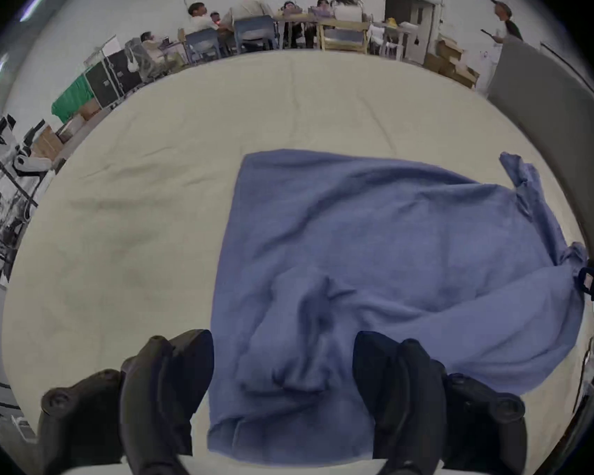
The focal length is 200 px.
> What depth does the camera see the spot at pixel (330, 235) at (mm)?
about 167mm
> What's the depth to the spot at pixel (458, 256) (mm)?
about 154mm
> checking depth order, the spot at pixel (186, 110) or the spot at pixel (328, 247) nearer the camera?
the spot at pixel (328, 247)
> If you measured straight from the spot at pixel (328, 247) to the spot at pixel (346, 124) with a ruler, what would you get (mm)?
about 203mm
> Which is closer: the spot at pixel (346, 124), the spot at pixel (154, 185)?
the spot at pixel (154, 185)
